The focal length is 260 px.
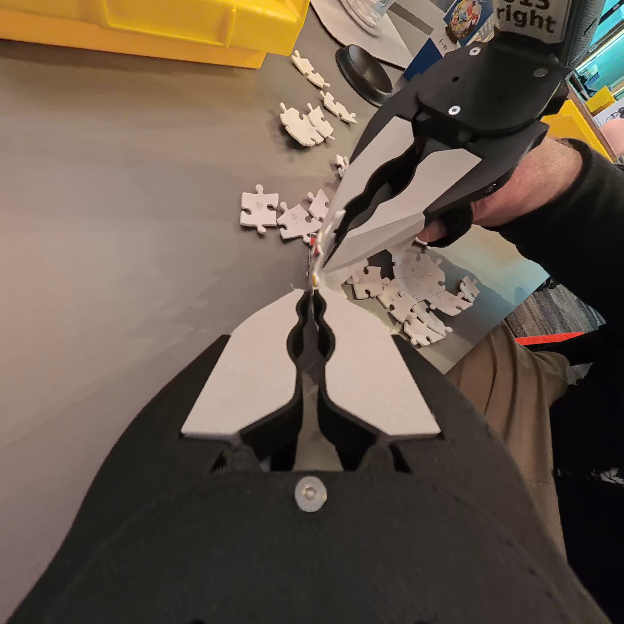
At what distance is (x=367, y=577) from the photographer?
0.040 m

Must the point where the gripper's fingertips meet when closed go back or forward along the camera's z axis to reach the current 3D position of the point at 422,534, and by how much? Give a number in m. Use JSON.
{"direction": "back", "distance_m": 0.099}

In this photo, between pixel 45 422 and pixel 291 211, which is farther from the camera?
pixel 291 211

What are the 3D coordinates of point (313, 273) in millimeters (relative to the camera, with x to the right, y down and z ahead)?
(1, -22, 150)

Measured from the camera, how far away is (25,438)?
0.097 metres

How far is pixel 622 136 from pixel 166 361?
91.35 inches

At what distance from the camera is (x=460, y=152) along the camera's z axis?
146 mm

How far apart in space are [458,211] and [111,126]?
212mm

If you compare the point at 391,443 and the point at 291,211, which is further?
the point at 291,211

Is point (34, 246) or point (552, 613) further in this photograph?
point (34, 246)

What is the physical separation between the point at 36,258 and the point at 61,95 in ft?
0.329

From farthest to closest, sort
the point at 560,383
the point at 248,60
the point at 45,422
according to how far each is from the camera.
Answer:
the point at 560,383, the point at 248,60, the point at 45,422

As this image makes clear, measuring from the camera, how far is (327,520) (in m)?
0.045

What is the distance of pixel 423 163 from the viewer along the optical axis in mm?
152

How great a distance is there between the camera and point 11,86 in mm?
132

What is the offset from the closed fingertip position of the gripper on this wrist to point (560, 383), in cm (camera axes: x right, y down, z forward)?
(33.9, 10.7, 21.5)

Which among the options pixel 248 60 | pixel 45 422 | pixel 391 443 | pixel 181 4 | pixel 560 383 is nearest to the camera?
pixel 391 443

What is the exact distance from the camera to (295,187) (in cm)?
21.2

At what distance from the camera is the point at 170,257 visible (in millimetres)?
145

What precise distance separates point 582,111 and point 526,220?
6.276 feet

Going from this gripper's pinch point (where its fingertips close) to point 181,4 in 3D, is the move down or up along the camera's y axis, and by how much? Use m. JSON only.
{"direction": "up", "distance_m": 0.165}

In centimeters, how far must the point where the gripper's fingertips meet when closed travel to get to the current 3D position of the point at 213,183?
10.5

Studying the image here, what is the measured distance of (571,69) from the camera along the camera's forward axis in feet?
0.442

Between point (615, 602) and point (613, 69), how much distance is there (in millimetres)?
6852

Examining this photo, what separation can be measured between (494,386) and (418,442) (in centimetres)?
33.4

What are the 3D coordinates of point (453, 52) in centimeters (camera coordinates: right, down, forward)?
(8.6, -15.8, 15.9)

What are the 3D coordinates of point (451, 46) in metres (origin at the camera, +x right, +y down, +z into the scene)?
(0.196, -0.374, 0.368)
